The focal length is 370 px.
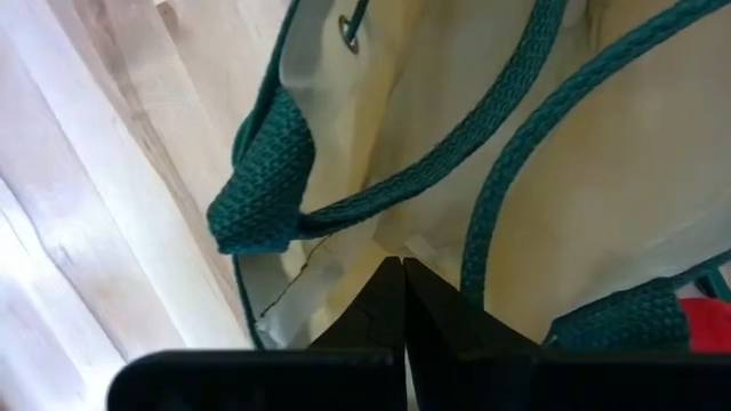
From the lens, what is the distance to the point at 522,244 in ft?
0.653

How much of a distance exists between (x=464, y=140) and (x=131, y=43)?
0.204m

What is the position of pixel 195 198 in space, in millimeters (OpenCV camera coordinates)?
(-108, -7, 231)

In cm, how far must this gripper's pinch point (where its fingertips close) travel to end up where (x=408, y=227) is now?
11.7

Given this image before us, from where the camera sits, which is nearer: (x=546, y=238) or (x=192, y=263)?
(x=546, y=238)

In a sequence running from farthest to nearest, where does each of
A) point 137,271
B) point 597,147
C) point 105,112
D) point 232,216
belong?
1. point 137,271
2. point 105,112
3. point 597,147
4. point 232,216

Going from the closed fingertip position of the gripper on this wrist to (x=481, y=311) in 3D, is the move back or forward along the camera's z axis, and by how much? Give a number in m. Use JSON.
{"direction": "back", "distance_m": 0.038}

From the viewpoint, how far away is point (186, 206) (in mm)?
232

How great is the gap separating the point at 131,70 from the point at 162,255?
11.5cm

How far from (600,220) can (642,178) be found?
0.094 feet

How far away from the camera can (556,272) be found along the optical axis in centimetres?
19.4

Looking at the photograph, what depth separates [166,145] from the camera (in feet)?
0.732

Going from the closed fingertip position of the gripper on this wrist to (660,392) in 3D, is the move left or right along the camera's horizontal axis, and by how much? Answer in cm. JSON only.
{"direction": "right", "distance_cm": 1.9}

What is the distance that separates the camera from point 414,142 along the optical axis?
221 millimetres

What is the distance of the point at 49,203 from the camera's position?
237 mm

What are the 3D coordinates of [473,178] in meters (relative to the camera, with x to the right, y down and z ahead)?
(0.061, -0.018, 0.214)

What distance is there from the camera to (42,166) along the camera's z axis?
0.755 ft

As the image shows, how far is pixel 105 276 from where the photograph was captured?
0.248 metres

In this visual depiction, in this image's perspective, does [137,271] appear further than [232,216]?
Yes

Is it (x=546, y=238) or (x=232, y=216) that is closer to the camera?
(x=232, y=216)

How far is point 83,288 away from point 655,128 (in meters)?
0.356

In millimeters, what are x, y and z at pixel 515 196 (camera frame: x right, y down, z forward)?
(80, -6, 200)

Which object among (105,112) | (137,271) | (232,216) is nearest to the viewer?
(232,216)

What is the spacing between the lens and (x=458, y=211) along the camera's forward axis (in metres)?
0.221

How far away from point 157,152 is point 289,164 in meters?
0.188

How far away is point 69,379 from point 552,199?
13.94 inches

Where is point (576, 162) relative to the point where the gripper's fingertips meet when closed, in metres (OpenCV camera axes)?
(0.098, -0.043, 0.081)
